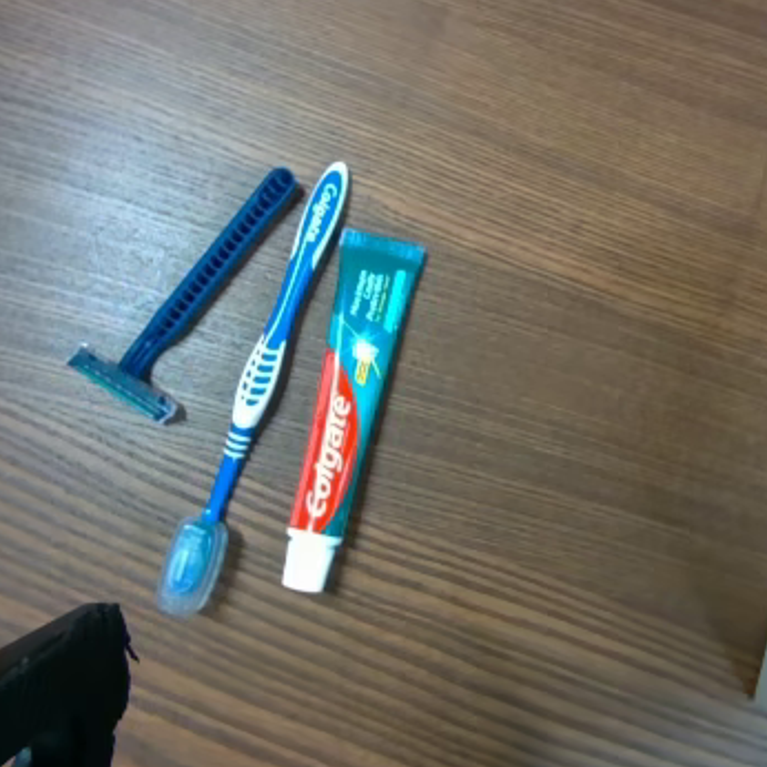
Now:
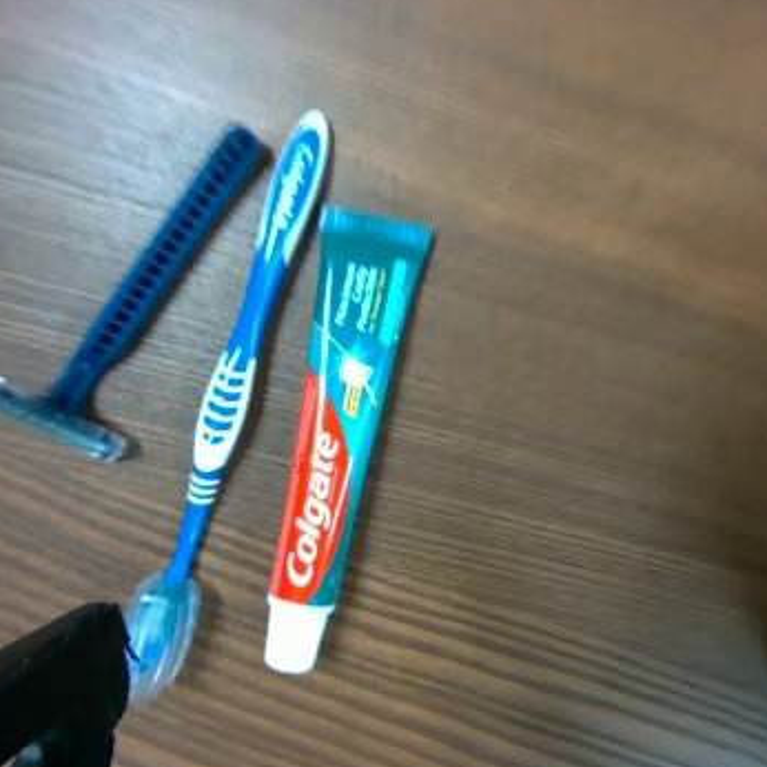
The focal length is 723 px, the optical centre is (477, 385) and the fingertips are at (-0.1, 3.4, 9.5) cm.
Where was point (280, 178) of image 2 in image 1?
[311, 207]
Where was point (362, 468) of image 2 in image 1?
[366, 431]
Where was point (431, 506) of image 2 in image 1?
[419, 465]
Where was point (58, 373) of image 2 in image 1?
[124, 350]
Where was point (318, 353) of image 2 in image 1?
[335, 336]
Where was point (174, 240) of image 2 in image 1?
[226, 249]
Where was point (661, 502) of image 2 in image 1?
[604, 465]
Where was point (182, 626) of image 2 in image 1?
[213, 561]
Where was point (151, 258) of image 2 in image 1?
[208, 261]
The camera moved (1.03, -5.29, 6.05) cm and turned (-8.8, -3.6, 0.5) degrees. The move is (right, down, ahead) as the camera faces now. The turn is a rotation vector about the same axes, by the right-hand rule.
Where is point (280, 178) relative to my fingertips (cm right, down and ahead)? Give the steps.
Same point in image 1: (311, 207)
Lens distortion: small
With the camera's turn undone = (311, 207) rotated by (8.8, 3.6, -0.5) degrees = (349, 88)
Disparity in y = 88 − 178 = -90 px
Pixels from centre = 88 − 385 = -297 px
Depth = (focal length × move down − pixels from centre × move ahead) ÷ disparity = (723 × (-5.29) − (-297) × 6.05) ÷ (-90) = (-3824.67 − (-1796.85)) ÷ (-90) = -2027.82 ÷ (-90) = 22.5 cm
Right of the camera = (x − centre x) × depth ÷ focal length = (280 − 477) × 22.5 ÷ 723 = -6.1 cm
Down from the camera = (y − centre y) × depth ÷ focal length = (178 − 385) × 22.5 ÷ 723 = -6.4 cm
Offset = (right, down, depth) − fingertips = (-6.1, -6.4, 22.5) − (-0.1, 3.4, 9.5) = (-6.0, -9.8, 13.0) cm
Is that point where the fingertips would close? no
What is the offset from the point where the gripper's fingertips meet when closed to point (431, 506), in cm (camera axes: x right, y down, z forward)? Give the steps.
Same point in image 1: (419, 465)
Lens distortion: small
With the camera's turn undone = (419, 465) rotated by (8.8, 3.6, -0.5) degrees = (465, 354)
Disparity in y = 354 − 506 = -152 px
Pixels from centre = 354 − 385 = -31 px
Depth = (focal length × move down − pixels from centre × move ahead) ÷ disparity = (723 × (-5.29) − (-31) × 6.05) ÷ (-152) = (-3824.67 − (-187.55)) ÷ (-152) = -3637.12 ÷ (-152) = 23.9 cm
Right of the camera = (x − centre x) × depth ÷ focal length = (431 − 477) × 23.9 ÷ 723 = -1.5 cm
Down from the camera = (y − centre y) × depth ÷ focal length = (506 − 385) × 23.9 ÷ 723 = 4.0 cm
Offset = (right, down, depth) − fingertips = (-1.5, 4.0, 23.9) − (-0.1, 3.4, 9.5) = (-1.4, 0.6, 14.4) cm
Is that point where the fingertips would close? no
